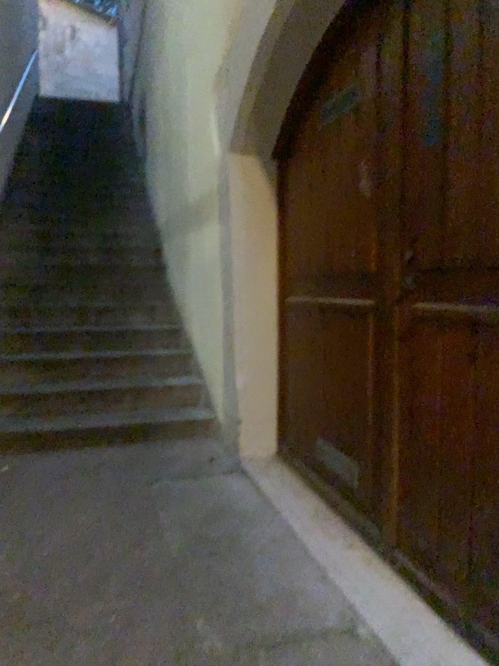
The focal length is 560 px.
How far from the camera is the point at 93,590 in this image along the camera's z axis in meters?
1.82

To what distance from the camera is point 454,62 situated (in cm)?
163

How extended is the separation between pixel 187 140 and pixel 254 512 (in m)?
2.88

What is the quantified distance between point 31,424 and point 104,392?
52 cm

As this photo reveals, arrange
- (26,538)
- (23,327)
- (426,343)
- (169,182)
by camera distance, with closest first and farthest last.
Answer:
(426,343), (26,538), (23,327), (169,182)

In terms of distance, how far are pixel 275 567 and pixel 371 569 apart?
0.33 metres

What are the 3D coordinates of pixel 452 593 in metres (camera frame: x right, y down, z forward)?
(0.62, 0.82, 1.71)

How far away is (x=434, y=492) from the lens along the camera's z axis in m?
1.79

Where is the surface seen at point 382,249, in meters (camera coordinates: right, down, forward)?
(0.49, -0.28, 2.06)

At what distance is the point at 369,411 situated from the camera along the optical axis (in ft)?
7.17

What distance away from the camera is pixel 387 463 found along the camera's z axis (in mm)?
2072

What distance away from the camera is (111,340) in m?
4.28

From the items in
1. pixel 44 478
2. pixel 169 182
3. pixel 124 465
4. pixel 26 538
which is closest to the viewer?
pixel 26 538

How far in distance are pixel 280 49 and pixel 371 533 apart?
6.85 feet

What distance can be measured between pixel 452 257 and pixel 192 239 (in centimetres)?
263

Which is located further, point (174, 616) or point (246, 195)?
point (246, 195)

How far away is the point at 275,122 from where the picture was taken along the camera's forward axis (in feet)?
9.38

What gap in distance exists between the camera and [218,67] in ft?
10.7

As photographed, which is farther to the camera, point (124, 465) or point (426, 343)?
point (124, 465)

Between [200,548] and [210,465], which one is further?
[210,465]

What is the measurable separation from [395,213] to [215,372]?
1959 mm

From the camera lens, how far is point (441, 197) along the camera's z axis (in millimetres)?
1704

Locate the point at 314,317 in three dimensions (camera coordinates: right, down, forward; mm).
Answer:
(322, -40, 2721)
